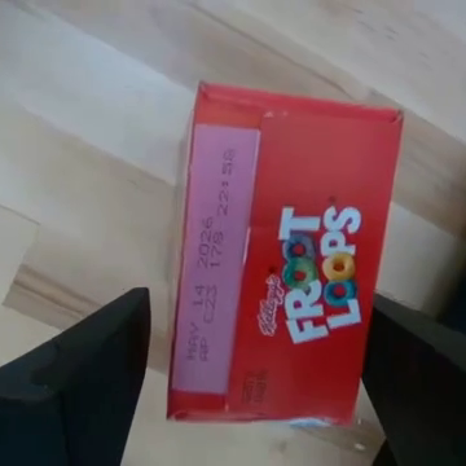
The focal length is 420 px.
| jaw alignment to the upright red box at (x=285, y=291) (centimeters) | 0.5 right, then 1.4 up |
